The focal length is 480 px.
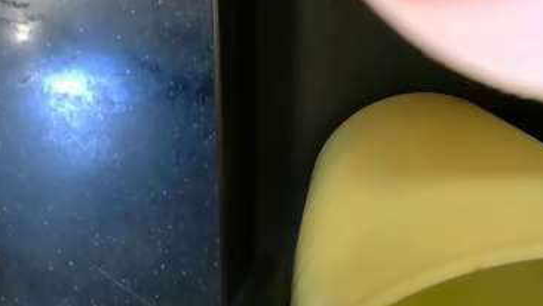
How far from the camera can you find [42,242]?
143mm

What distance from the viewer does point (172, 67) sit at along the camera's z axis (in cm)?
12.8

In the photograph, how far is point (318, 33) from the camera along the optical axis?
0.409ft

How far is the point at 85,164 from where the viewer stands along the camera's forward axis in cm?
13.6

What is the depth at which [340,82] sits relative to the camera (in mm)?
129

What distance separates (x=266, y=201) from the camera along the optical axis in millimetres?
140

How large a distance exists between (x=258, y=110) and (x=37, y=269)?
0.083m

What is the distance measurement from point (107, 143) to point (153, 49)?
0.030 metres

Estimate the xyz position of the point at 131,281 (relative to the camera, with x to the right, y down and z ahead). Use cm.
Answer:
(-4.3, 4.0, 15.0)

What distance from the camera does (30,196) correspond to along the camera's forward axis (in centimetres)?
13.8

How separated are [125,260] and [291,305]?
86mm

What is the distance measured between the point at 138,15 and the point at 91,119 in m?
0.032

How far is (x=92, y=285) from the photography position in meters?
0.149

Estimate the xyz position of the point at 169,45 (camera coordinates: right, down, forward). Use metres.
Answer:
(-0.027, -0.029, 0.126)

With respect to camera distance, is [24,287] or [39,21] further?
[24,287]

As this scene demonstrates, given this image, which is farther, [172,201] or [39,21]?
[172,201]

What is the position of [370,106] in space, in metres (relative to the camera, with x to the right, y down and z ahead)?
(0.027, -0.013, 0.130)

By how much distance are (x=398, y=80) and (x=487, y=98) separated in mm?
24

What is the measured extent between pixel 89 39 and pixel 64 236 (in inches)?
2.33

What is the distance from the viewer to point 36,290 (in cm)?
14.8
